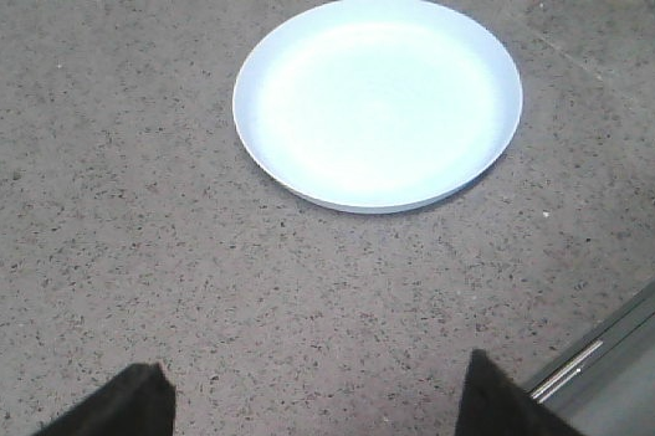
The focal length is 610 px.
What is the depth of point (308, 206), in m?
0.375
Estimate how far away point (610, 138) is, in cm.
38.5
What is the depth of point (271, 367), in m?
0.325
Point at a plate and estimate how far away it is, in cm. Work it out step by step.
Pixel: (373, 106)
Edge pixels: (233, 106), (521, 106)
Apparent span = 521 - 233 = 288 px
Actual span ≈ 18.3 cm
Distance = focal length · actual span / apparent span = 610 · 18.3 / 288 = 38.8 cm
